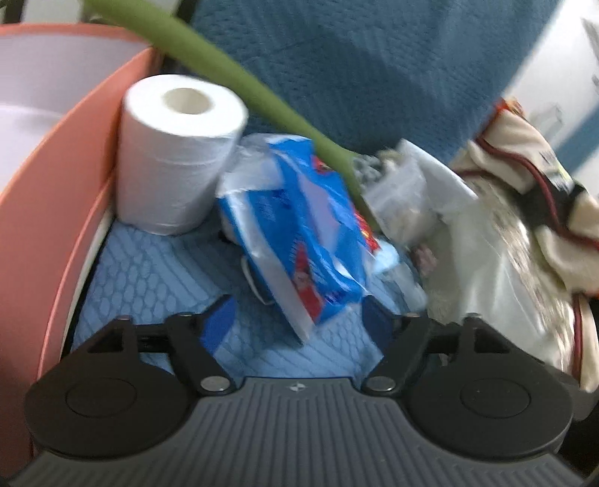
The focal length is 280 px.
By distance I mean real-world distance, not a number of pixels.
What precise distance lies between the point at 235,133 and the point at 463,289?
11.05 inches

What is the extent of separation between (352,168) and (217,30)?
0.670 feet

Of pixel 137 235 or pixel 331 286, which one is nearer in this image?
pixel 331 286

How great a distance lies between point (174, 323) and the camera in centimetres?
9.0

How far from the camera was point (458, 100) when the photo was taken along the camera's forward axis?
26.9cm

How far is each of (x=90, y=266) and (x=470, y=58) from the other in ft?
1.393

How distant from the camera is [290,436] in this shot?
4.5cm

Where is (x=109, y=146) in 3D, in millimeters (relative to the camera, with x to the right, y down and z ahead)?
(-137, -64, 162)

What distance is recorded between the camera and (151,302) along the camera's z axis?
18.1 cm

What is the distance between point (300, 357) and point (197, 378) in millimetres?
165

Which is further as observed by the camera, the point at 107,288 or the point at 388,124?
the point at 388,124

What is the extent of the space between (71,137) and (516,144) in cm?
44.7

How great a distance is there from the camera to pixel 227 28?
7.77 inches

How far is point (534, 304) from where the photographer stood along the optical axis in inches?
8.32

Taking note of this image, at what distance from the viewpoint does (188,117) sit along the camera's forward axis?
16.1 cm

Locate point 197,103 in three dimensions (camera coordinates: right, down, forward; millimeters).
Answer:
(-77, -99, 186)

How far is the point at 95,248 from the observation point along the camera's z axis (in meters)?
0.180

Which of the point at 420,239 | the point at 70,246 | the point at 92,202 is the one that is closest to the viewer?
the point at 70,246

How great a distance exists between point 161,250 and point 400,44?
0.982 ft

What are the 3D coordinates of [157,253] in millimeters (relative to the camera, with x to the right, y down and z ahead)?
(-115, 14, 206)

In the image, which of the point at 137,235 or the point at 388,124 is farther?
the point at 388,124

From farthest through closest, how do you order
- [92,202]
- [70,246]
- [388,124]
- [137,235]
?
[388,124] > [137,235] > [92,202] > [70,246]

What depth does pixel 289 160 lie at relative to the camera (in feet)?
0.589
